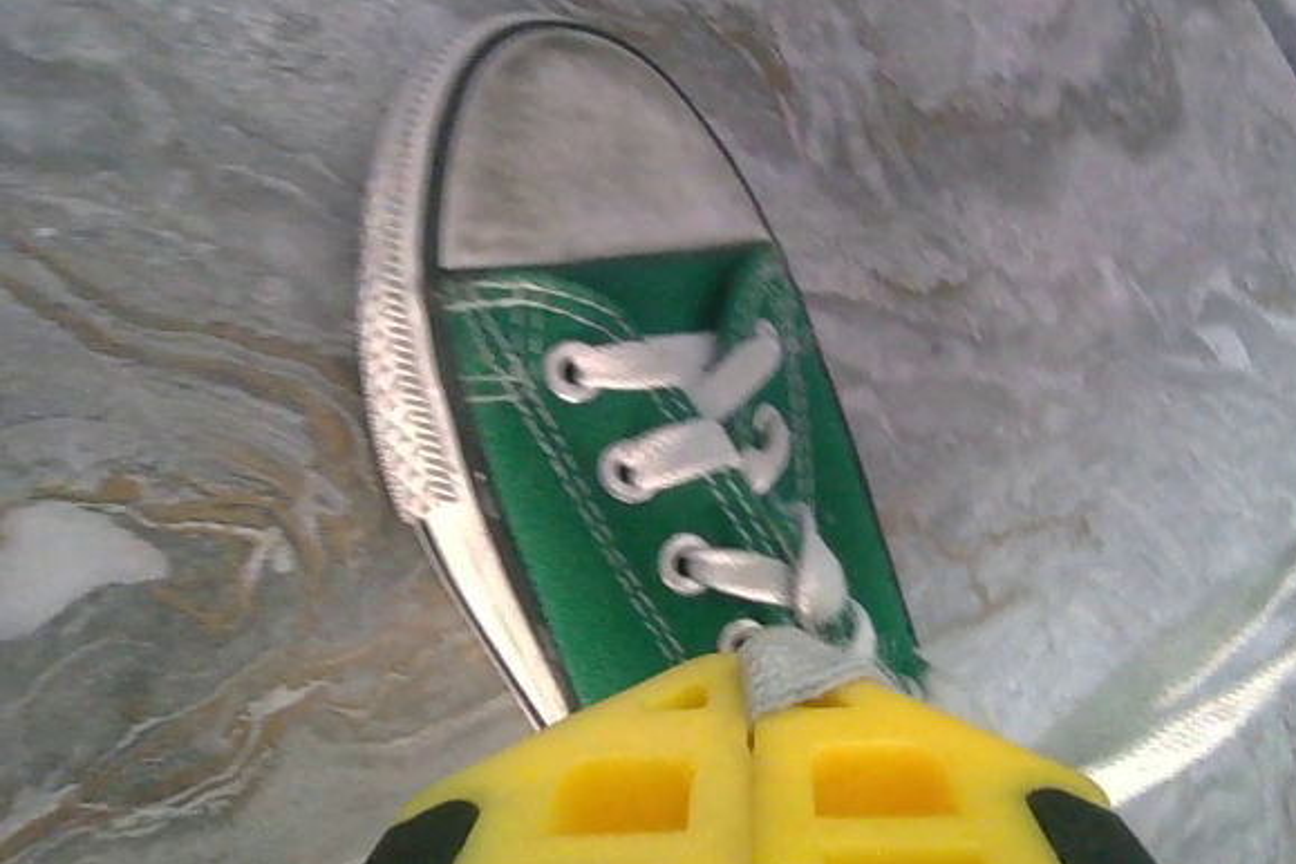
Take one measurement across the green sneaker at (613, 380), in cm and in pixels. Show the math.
Physical span ≈ 8.5 cm
Opposite edges: (380, 459), (805, 317)
Span in the image = √((805 - 380)² + (459 - 317)²) = 448 px
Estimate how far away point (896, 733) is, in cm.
7.2
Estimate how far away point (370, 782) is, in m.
0.14
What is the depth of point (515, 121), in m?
0.15
